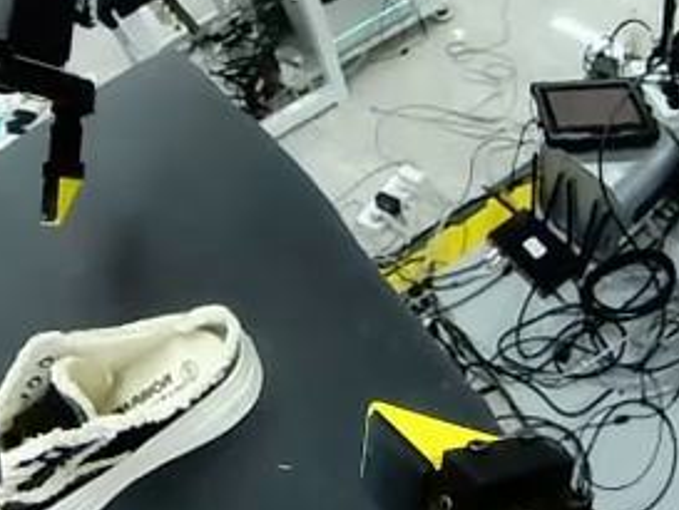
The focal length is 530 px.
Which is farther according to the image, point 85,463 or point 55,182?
point 55,182

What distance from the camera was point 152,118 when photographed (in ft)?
1.929

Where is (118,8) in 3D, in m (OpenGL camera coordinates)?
(-0.533, 0.634, -1.147)

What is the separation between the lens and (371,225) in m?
1.376

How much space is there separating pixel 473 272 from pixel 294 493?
942 mm

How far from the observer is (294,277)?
0.399 meters

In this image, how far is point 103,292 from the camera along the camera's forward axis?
1.416ft

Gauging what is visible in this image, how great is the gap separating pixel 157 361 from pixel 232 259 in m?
0.113

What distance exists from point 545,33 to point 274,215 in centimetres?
176.3

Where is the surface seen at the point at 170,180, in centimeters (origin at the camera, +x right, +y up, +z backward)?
(-16.8, 7.5, -50.4)

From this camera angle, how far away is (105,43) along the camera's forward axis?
2.481 metres

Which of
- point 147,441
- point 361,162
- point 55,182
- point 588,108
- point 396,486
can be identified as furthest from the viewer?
point 361,162

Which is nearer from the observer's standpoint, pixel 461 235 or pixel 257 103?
pixel 461 235

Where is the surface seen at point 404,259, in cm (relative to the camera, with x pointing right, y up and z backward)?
(15.9, -1.3, -127.6)

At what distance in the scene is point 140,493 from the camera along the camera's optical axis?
0.311m

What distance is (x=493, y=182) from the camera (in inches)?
55.51

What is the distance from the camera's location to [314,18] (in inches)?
59.65

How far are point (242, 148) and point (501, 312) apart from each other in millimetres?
766

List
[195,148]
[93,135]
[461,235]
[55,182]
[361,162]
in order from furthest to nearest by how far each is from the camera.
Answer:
[361,162]
[461,235]
[93,135]
[195,148]
[55,182]

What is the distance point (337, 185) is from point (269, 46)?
0.705 m

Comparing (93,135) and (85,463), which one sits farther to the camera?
(93,135)

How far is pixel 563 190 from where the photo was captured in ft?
3.403

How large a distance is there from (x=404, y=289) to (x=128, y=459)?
96.4cm
